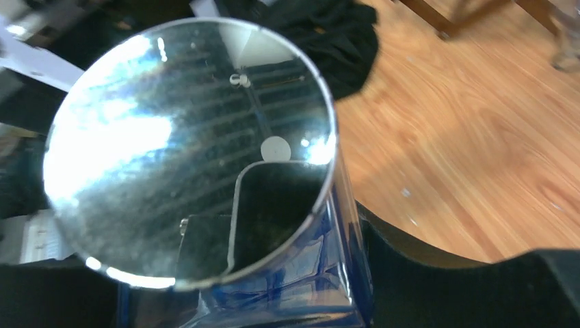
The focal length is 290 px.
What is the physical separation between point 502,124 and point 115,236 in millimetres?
463

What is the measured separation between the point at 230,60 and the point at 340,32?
49.3cm

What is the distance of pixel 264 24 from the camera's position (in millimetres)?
589

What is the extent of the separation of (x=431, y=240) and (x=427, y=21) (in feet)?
1.116

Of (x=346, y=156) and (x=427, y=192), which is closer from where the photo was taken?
(x=427, y=192)

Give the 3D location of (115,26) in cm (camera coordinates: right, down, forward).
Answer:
(-8.6, -6.8, 14.6)

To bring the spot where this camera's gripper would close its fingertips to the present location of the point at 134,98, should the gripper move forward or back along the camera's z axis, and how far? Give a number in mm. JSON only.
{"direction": "back", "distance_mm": 70}

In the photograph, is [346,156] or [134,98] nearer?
[134,98]

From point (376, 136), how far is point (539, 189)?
0.209m

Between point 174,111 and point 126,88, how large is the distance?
0.049 feet

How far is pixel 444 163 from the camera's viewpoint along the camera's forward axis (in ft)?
1.309

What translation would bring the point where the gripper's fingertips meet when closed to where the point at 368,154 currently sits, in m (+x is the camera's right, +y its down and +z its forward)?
(0.130, -0.031, 0.302)

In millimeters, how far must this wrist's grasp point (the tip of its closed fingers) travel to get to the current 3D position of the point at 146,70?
88

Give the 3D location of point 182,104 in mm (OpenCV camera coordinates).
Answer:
(-28, -16, 79)

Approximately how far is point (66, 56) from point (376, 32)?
0.516m

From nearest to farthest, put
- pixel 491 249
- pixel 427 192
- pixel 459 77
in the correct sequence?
1. pixel 491 249
2. pixel 427 192
3. pixel 459 77

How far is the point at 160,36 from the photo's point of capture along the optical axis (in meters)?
0.081

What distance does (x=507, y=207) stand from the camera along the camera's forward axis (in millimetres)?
348

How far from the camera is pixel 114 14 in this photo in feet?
0.468

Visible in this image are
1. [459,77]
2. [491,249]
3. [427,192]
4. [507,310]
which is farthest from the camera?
[459,77]

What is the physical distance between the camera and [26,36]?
123 millimetres

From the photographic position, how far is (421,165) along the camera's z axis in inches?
16.14

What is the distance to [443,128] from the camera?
41.8cm

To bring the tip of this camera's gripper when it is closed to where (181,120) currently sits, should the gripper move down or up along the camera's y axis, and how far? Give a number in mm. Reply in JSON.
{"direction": "up", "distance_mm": 31}

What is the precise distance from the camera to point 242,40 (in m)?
0.081

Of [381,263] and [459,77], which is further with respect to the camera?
[459,77]

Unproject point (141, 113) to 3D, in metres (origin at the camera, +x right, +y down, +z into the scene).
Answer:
(-0.039, -0.013, 0.078)
